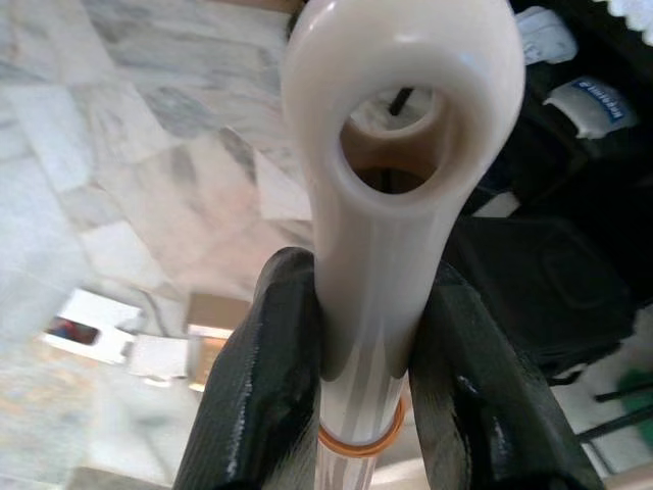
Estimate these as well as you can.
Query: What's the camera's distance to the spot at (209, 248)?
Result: 96.2 centimeters
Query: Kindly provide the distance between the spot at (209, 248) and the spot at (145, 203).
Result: 18.3 centimeters
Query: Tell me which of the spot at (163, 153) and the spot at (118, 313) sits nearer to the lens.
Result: The spot at (118, 313)
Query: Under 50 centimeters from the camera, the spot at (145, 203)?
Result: No
